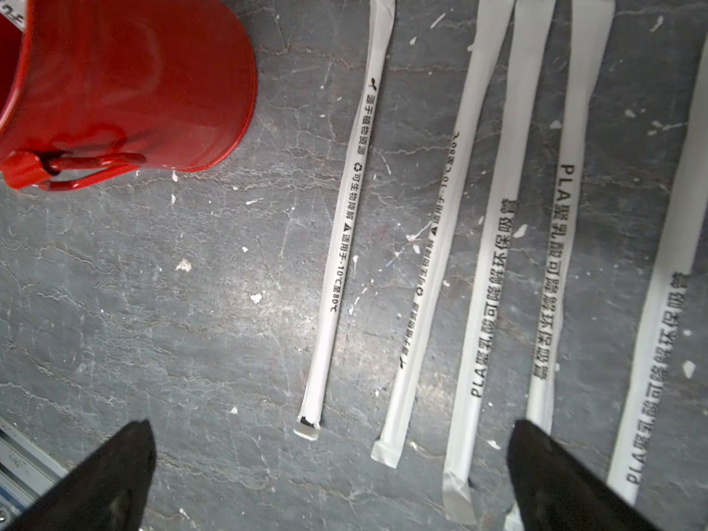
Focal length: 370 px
- Ranking the objects by how close they appear to the image's bottom edge, closest first, does the small handle @ (57,165) rank above the red can @ (123,85)?
(1) no (2) yes
- (2) yes
- If grasping right here misses the red can @ (123,85), was the gripper too far to the left or right in the camera view?
(1) left (2) right
- (2) right
